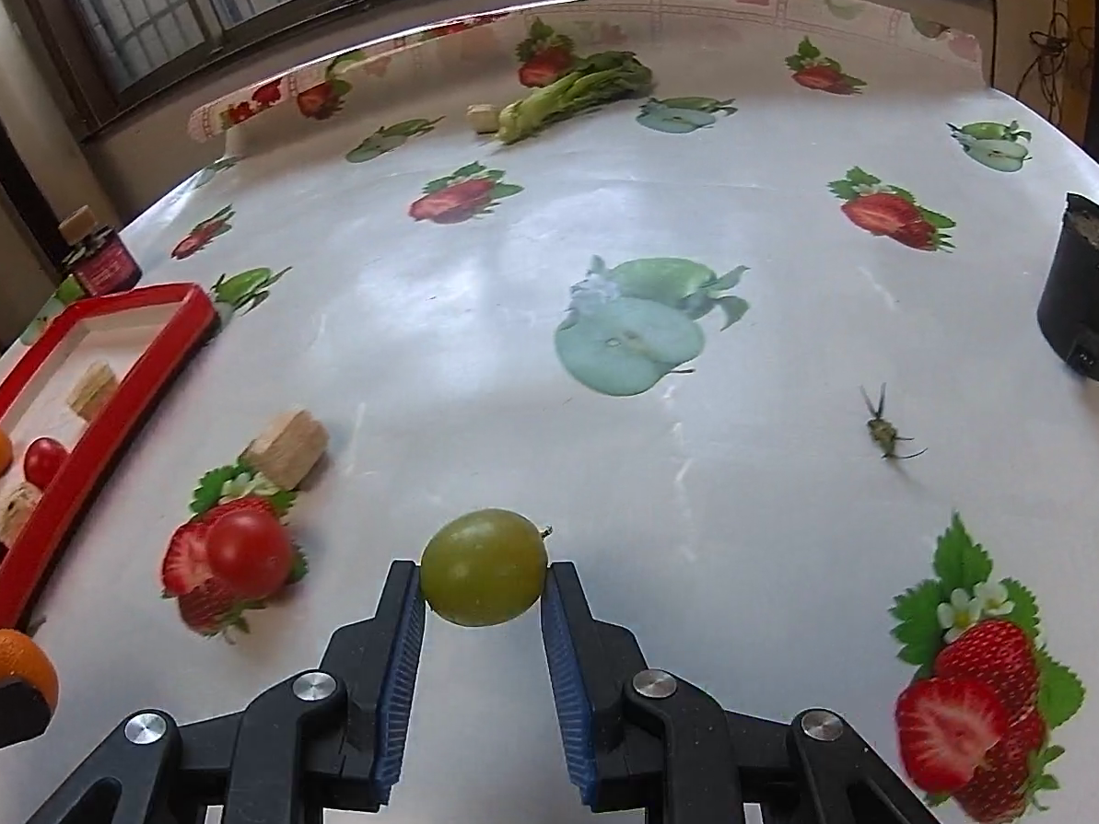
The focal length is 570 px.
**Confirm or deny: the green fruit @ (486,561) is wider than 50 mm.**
No

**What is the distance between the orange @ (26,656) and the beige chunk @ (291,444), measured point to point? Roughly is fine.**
About 126 mm

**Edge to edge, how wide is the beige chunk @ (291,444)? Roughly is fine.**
About 29 mm

